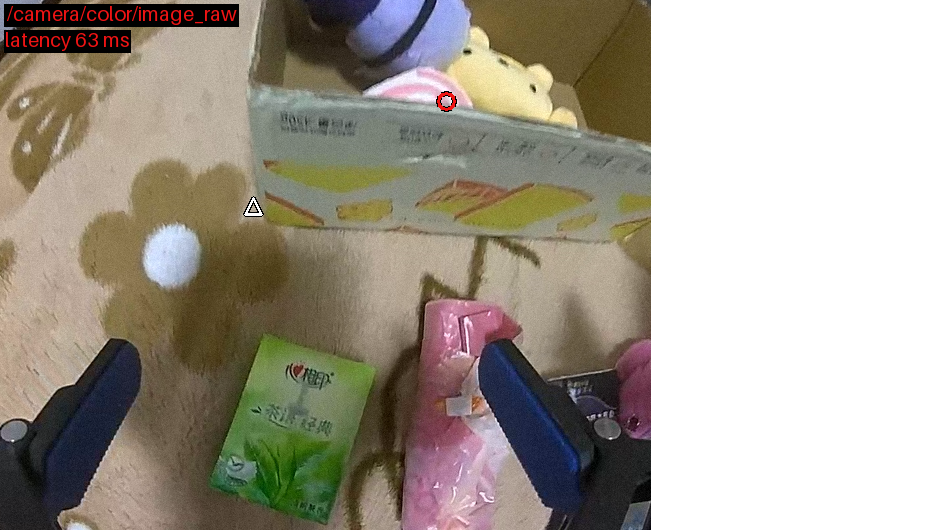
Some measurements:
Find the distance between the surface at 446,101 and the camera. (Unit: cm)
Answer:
18.7 cm.
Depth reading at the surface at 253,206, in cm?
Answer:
22.2 cm.
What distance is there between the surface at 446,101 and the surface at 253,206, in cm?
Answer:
11.9 cm.
